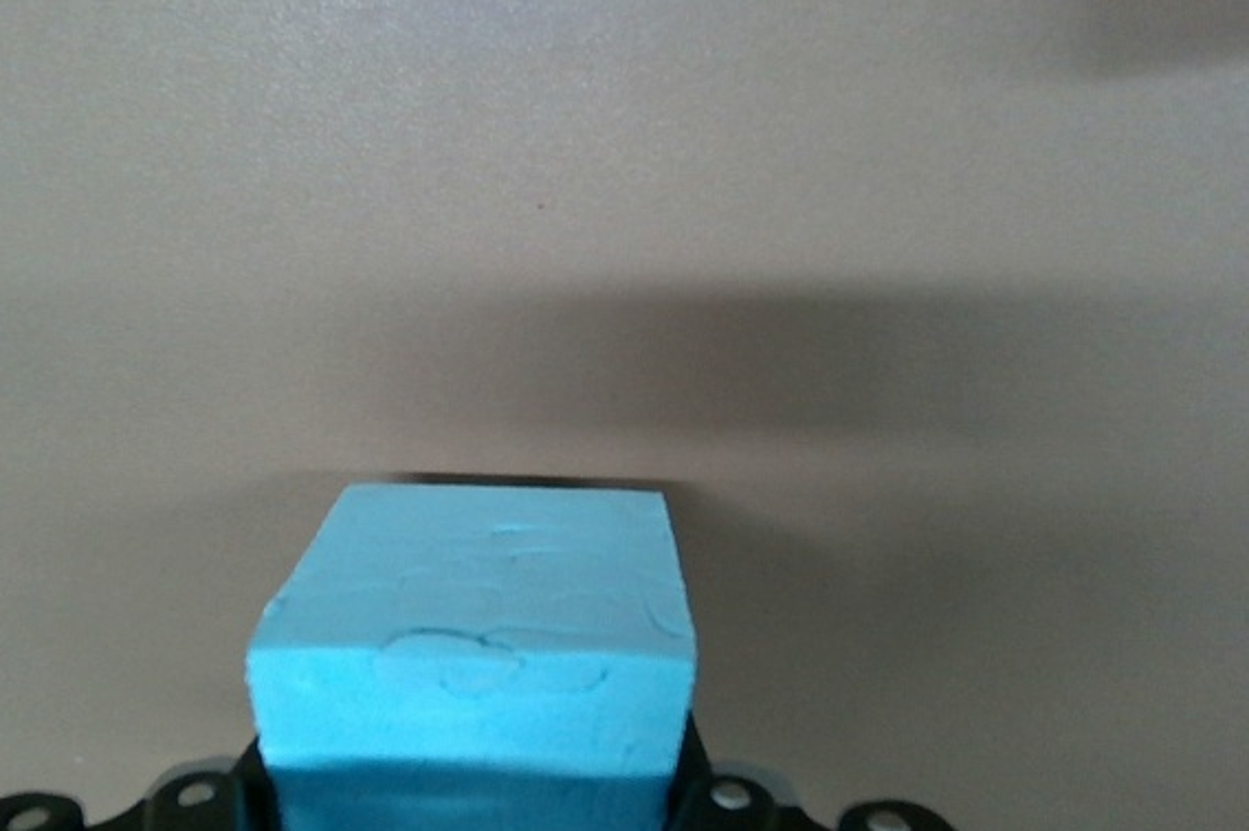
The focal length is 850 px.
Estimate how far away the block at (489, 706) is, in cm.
11.5
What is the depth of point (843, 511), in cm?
18.6
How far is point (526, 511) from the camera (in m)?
0.155
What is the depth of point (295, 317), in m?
0.189
